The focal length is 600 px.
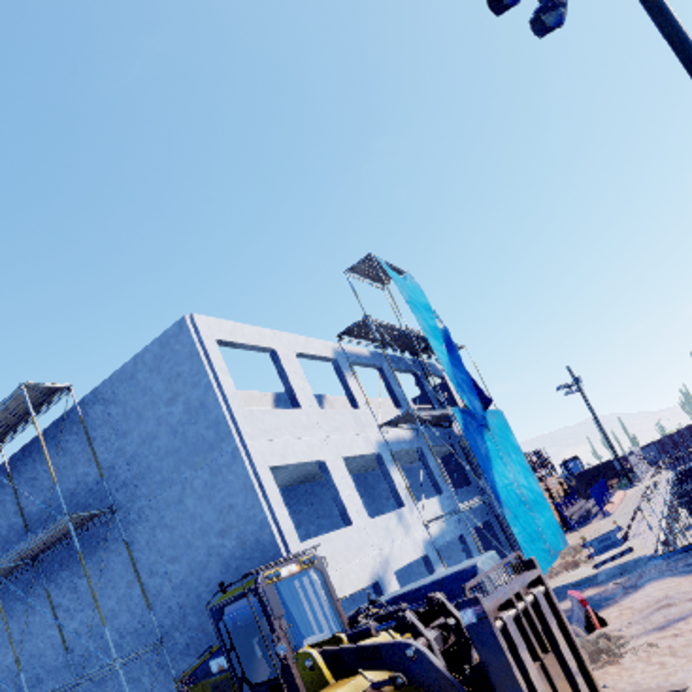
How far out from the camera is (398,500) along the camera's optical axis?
2139 centimetres

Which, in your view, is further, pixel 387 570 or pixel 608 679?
pixel 387 570

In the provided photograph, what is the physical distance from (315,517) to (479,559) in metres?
11.3

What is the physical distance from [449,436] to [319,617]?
624 inches

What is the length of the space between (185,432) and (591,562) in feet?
53.6

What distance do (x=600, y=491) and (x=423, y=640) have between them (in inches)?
1331

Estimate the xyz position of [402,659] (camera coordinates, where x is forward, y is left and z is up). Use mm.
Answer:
(8258, -823, -4637)

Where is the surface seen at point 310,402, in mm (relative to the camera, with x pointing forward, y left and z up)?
(19737, 1185, -2050)

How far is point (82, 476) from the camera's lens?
18.5 m

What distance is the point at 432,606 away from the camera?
30.3ft

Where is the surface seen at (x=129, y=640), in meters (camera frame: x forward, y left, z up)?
(16.94, 6.48, -8.87)

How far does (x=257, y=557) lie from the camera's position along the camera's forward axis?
49.3 ft

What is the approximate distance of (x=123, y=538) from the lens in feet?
54.3

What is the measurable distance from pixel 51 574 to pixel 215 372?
9.33 m

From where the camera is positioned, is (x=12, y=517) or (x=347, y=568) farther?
(x=12, y=517)

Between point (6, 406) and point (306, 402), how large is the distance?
8.84 metres

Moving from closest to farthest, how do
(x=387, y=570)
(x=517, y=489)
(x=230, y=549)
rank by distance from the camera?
(x=230, y=549), (x=387, y=570), (x=517, y=489)

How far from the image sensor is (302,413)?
18.9 m

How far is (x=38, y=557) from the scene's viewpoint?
1828 centimetres

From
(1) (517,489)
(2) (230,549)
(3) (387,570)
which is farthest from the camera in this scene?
(1) (517,489)

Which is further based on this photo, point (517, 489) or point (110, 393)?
point (517, 489)

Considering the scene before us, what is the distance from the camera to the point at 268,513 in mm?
15113

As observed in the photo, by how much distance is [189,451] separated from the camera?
54.0 feet
